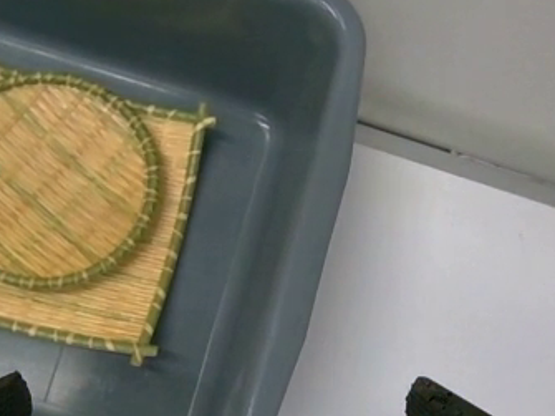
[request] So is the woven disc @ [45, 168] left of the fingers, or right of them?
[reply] Left
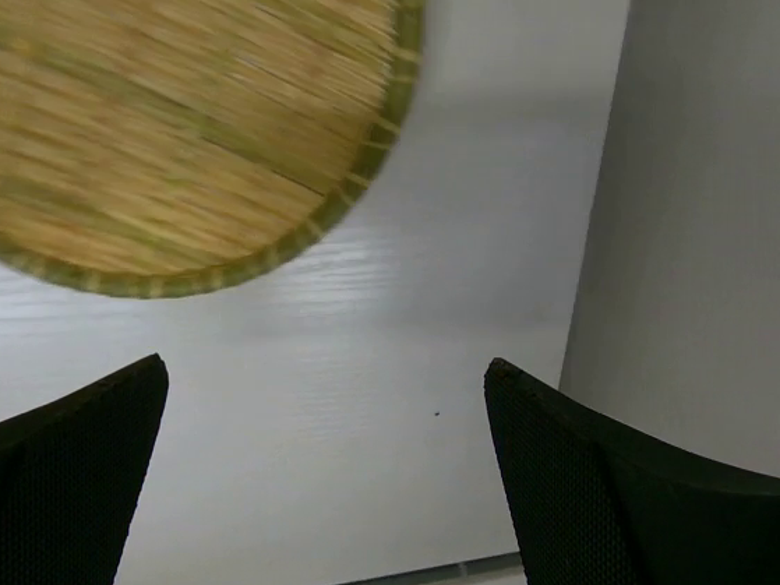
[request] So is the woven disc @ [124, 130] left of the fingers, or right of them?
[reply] Left
